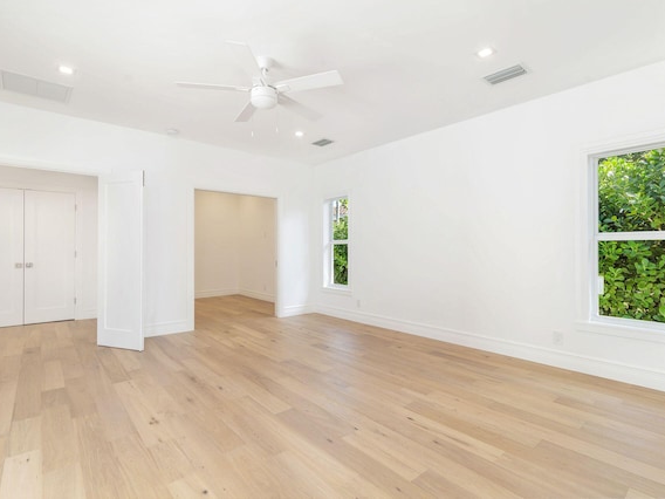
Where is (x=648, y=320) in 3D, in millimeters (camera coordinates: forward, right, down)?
(3130, 2886, 648)

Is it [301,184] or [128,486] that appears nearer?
[128,486]

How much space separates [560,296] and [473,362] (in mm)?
1093

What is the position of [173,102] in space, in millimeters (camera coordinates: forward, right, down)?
(3653, -1739, -1610)

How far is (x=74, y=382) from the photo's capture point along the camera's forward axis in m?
3.00

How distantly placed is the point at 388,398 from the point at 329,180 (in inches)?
167

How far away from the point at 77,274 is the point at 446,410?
6.04 meters

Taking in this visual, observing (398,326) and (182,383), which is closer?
(182,383)

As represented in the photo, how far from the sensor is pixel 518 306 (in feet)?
12.3

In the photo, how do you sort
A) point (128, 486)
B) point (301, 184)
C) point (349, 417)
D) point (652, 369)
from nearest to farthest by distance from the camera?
point (128, 486) → point (349, 417) → point (652, 369) → point (301, 184)

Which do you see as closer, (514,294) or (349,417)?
(349,417)

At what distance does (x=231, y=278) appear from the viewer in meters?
8.61

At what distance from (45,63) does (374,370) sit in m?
4.10

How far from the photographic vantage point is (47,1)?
217 centimetres

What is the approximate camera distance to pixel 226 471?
1.82 m

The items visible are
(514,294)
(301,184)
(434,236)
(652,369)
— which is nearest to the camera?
(652,369)

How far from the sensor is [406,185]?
490 cm

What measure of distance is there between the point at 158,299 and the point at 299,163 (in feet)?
10.9

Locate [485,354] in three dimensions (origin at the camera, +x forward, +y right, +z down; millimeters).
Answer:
(3870, 1742, 1196)

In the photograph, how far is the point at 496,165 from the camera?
3965 millimetres

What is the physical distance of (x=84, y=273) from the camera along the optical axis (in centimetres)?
564

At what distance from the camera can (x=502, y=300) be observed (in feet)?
12.7

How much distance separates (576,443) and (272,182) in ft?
16.8
